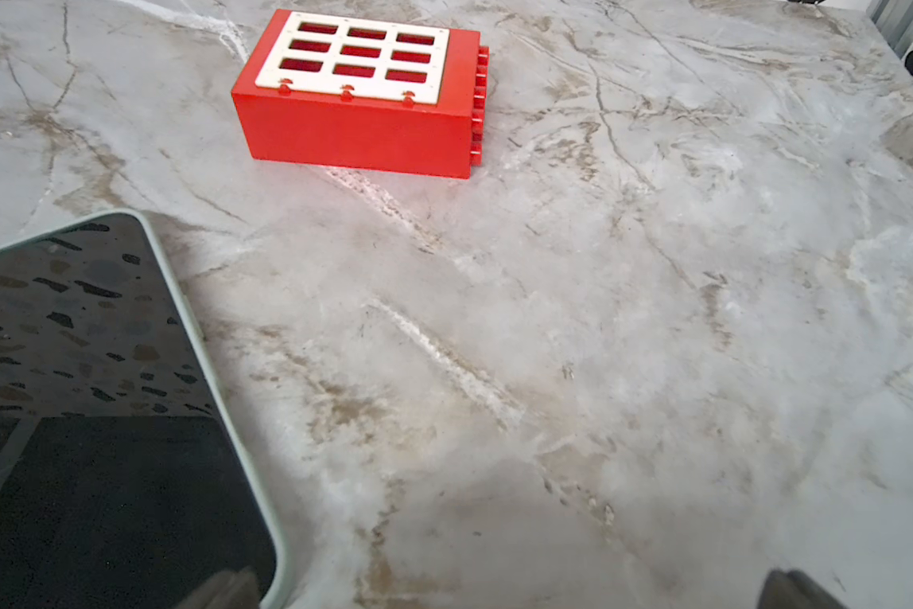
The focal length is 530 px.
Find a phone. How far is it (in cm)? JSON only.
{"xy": [86, 493], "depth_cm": 14.2}
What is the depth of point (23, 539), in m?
0.13
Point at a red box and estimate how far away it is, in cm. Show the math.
Pixel: (404, 134)
Edges: (352, 167), (366, 21)
Apparent size = √((366 - 352)² + (167 - 21)²) = 147 px
Physical size ≈ 6.6 cm
Depth = focal length · physical size / apparent size = 530 · 6.6 / 147 = 23.8 cm
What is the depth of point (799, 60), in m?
0.34
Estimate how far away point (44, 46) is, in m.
0.27
